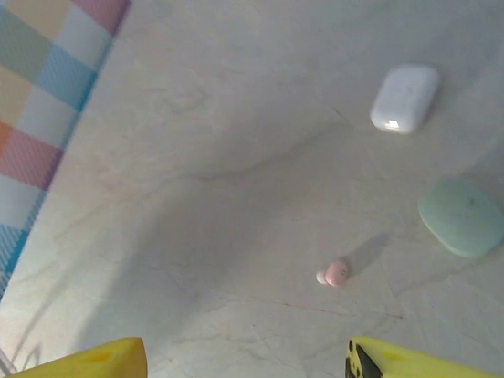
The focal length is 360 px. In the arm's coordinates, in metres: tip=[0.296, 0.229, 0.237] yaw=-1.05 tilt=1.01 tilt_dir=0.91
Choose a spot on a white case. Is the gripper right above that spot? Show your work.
White case: pixel (409, 89)
Where the gripper would land: (401, 375)
Gap right in the image ~ 0.055 m
Gap up in the image ~ 0.218 m
Image right, in the arm's axes = (cos(yaw), sin(yaw)) = (cos(-1.05), sin(-1.05)) = (0.498, -0.867)
Image up, in the arm's axes = (-sin(yaw), cos(yaw)) = (0.867, 0.498)
Move = gap right * image right + gap up * image up = 0.055 * (0.498, -0.867) + 0.218 * (0.867, 0.498) = (0.216, 0.061) m
Target = tip + move = (0.296, 0.229) + (0.216, 0.061) = (0.512, 0.290) m
Distance to move = sqrt(0.216**2 + 0.061**2) = 0.224 m
Lined up (within 0.02 m)? 0.224 >= 0.02, so no
